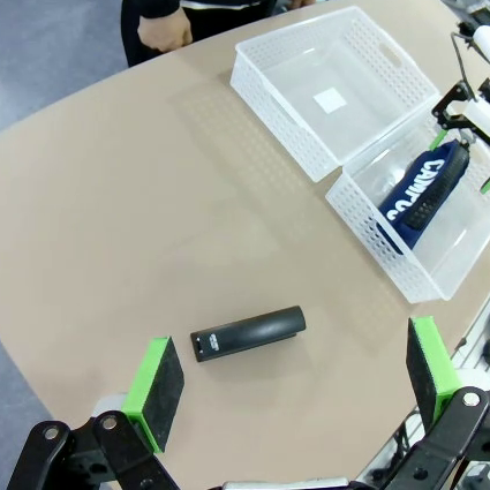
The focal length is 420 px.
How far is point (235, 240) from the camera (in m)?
0.499
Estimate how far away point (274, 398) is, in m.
0.438
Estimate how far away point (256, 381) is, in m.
0.441
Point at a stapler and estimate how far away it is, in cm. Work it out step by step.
Location: (247, 333)
Edges: (194, 348), (305, 319)
Span in pixels = sqrt((305 - 194)^2 + (348 - 319)^2) = 115 px
Physical span ≈ 12.0 cm
Depth = focal length * physical span / span in pixels = 420 * 12.0 / 115 = 43.8 cm
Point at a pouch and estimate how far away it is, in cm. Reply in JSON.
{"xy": [424, 194], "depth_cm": 51.1}
